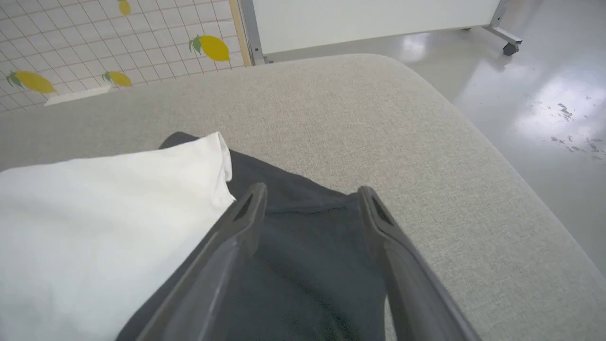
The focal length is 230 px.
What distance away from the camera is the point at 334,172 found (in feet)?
0.763

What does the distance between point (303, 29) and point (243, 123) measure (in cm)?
88.2

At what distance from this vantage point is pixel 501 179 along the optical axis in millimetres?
220

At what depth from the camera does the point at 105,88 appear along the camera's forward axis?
783 mm

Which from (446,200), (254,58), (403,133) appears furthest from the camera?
(254,58)

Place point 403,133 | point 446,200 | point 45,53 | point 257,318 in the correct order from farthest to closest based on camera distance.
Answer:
point 45,53 → point 403,133 → point 446,200 → point 257,318

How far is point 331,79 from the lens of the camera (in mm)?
348

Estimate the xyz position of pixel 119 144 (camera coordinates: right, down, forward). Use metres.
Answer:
(-0.206, -0.028, 0.257)

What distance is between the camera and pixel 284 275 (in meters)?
0.173

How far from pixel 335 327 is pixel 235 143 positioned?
7.64 inches

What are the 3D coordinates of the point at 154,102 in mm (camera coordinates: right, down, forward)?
(-202, -92, 314)

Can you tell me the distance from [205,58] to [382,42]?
871 millimetres

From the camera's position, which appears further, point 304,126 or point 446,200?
point 304,126

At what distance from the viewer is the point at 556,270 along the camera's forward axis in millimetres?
168

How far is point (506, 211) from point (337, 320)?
17.4 centimetres

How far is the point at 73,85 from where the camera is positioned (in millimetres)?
765

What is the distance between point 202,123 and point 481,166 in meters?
0.307

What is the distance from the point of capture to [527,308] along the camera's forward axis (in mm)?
155

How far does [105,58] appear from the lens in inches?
28.55

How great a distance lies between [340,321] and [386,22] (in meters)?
1.203

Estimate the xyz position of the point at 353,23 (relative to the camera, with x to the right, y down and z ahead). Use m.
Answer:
(0.222, -0.633, 0.998)

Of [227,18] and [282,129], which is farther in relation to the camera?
[227,18]
